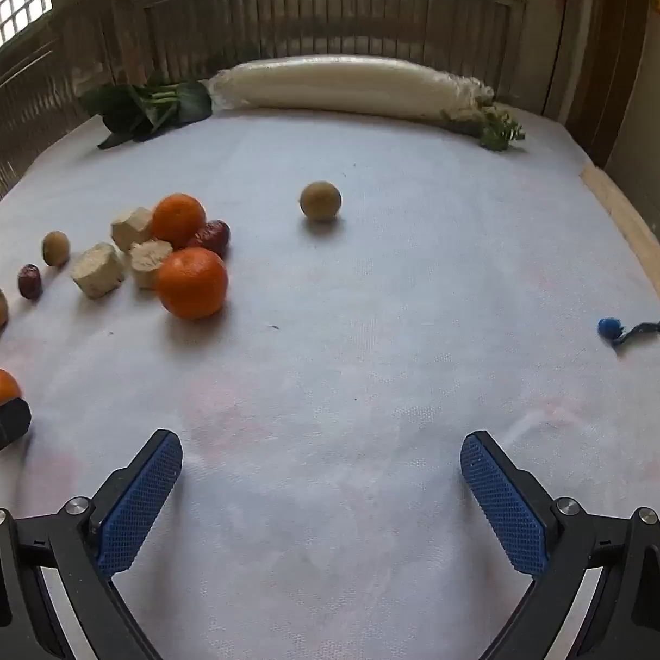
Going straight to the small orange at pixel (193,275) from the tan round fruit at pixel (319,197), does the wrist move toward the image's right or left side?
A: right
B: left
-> B
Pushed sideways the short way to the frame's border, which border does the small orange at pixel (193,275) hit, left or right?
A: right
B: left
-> B
